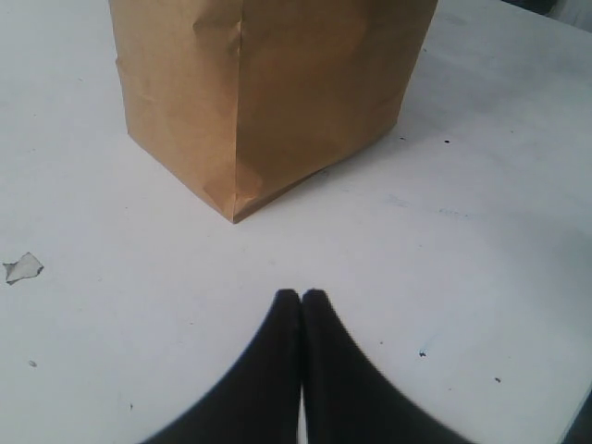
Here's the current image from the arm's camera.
How far away from the viewer does the point at (548, 42) sit? Use cm. -> 67.4 centimetres
Depth of the point at (578, 139) from the viewer? Use cm. -> 47.0 centimetres
Work out how far the point at (62, 297) is from the camera's viewpoint. Use cm. -> 25.5 centimetres
the depth at the point at (389, 118)? Use cm. -> 39.8 centimetres
Taking 20 centimetres as the threshold, is the point at (49, 23) beyond it from the camera? -> Yes
